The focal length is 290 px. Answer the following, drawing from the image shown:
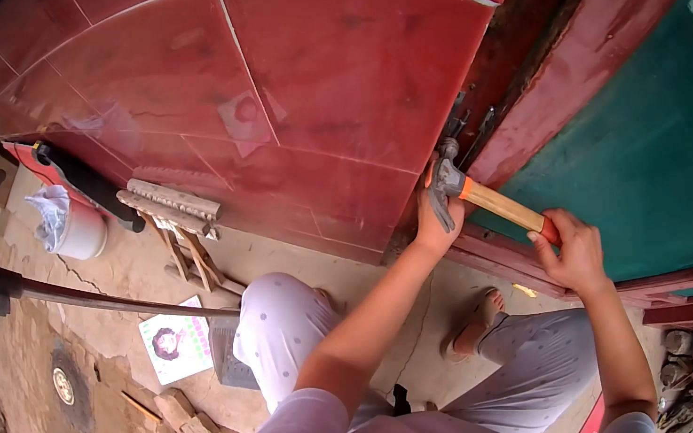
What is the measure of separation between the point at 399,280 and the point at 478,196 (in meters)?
0.151

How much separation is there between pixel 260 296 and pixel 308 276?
488mm

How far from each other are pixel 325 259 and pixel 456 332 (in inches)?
17.98

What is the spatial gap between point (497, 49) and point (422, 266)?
0.285 m

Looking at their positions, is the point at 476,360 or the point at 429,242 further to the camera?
the point at 476,360

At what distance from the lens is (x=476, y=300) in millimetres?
790

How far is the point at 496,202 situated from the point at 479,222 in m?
0.254

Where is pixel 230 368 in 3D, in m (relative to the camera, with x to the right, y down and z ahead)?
(-0.370, 0.461, 0.753)

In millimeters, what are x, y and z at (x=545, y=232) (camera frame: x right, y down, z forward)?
(247, 14, 298)

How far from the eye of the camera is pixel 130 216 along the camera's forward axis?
2.785 ft

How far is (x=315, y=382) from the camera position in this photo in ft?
1.042

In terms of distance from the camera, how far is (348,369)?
1.083ft

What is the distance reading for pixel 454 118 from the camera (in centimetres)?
32.9

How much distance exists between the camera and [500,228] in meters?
0.539

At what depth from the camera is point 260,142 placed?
768mm

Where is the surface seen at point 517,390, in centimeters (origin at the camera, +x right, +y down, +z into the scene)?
(28.5, 28.5, 35.4)

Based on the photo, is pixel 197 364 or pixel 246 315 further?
pixel 197 364

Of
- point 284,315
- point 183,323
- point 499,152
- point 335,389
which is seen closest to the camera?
point 499,152

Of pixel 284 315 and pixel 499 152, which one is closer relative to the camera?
pixel 499 152

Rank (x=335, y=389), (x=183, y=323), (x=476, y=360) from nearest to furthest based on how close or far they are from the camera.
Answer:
(x=335, y=389) < (x=476, y=360) < (x=183, y=323)

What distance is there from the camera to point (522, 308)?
0.786m

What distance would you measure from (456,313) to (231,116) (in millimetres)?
887

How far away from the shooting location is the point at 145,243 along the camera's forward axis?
901 mm
